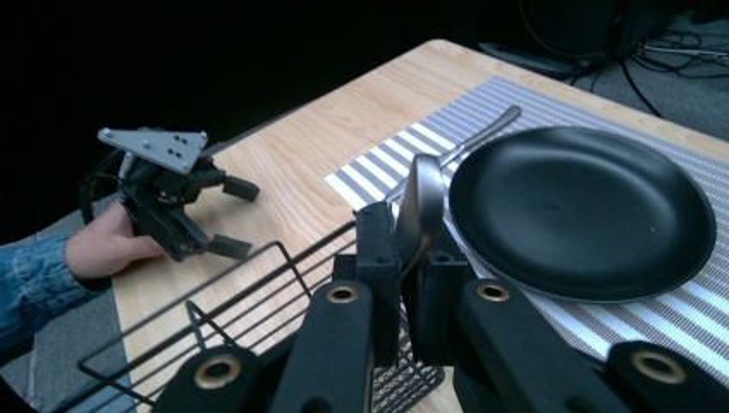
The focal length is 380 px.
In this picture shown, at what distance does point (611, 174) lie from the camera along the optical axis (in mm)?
364

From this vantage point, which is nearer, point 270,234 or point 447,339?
point 447,339

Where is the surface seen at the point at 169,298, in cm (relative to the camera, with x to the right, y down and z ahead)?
(-19.5, 9.3, 37.4)

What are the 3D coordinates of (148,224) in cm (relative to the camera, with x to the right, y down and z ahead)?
(-20.2, 1.7, 35.0)

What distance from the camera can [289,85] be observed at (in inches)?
53.00

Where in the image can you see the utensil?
[422,202]

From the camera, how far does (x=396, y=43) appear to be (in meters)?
1.497

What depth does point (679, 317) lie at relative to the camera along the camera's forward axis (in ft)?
0.909

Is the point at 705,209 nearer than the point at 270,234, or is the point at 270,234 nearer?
the point at 705,209

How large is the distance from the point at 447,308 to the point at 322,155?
1.390 ft

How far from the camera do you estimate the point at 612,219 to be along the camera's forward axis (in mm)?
333

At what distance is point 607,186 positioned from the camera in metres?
0.356

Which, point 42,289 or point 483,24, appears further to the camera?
point 483,24

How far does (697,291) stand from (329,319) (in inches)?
13.74

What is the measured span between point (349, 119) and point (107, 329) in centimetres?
121.5

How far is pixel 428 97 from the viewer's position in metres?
0.530

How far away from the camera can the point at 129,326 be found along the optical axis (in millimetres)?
360

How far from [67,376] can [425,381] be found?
1.359m
